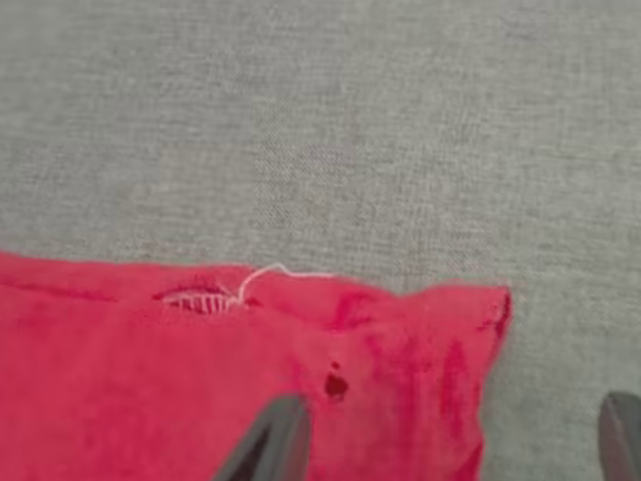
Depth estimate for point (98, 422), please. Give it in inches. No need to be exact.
6 in
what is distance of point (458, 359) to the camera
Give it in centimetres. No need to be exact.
14 cm
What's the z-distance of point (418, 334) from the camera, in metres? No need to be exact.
0.15 m
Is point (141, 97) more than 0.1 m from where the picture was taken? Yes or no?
yes
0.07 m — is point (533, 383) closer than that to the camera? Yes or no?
no
